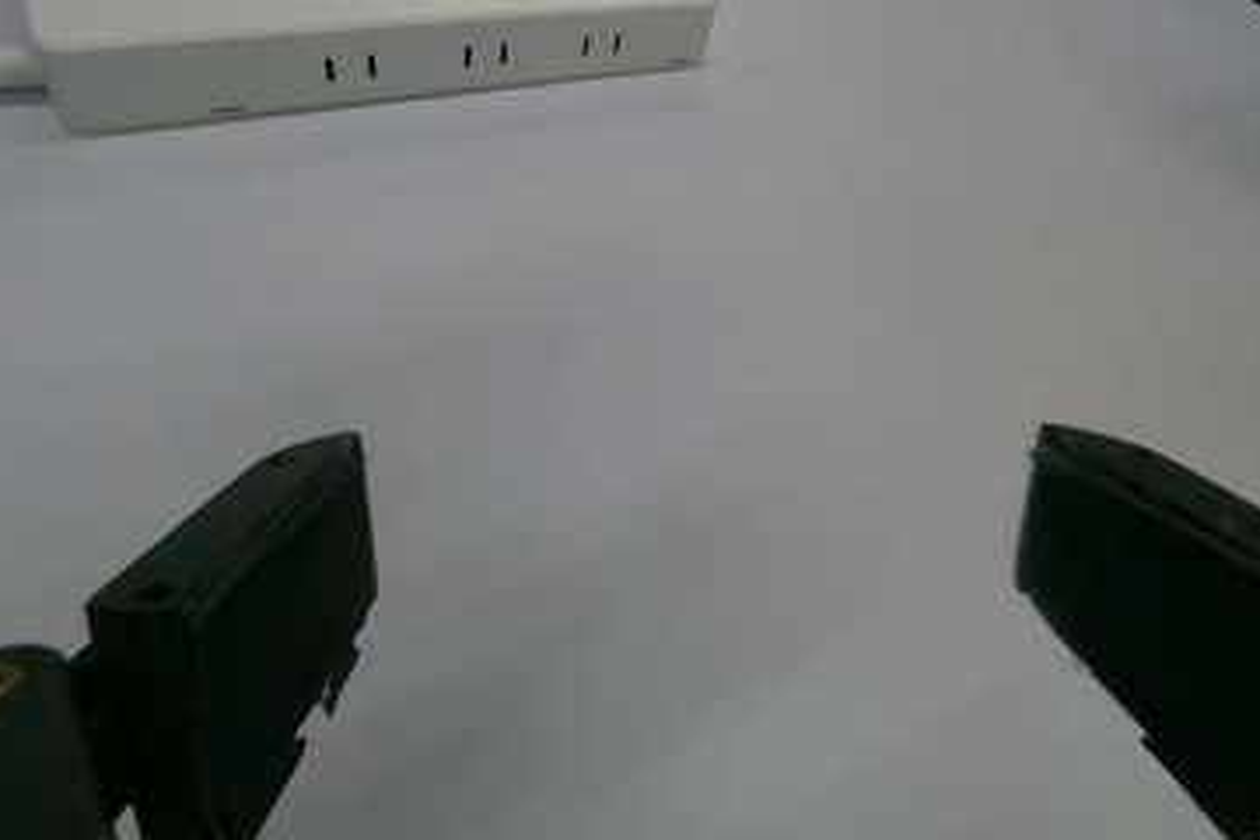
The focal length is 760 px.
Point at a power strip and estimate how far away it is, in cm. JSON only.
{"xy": [155, 61], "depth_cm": 20.1}
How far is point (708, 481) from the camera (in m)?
0.179
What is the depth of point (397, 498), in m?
0.160
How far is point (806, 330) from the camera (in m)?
0.218
